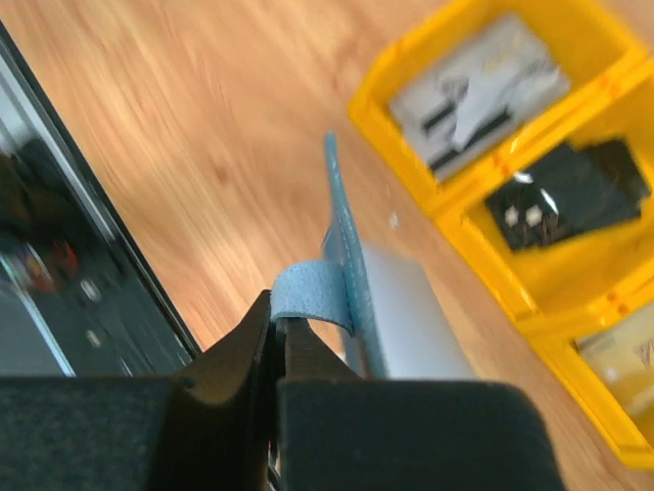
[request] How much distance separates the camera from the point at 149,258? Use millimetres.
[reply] 438
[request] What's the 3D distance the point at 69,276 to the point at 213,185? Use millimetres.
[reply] 180
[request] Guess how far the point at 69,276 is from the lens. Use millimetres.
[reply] 439
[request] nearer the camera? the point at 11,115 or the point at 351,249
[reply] point at 351,249
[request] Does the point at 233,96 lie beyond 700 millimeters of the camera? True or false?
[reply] False
